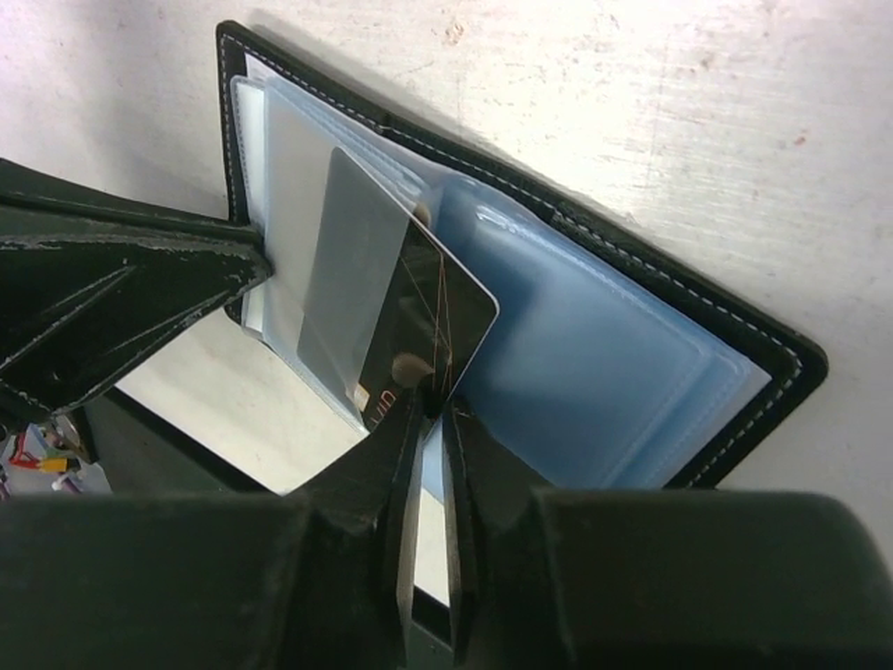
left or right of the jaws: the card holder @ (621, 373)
right
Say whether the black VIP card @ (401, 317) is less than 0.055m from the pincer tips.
yes
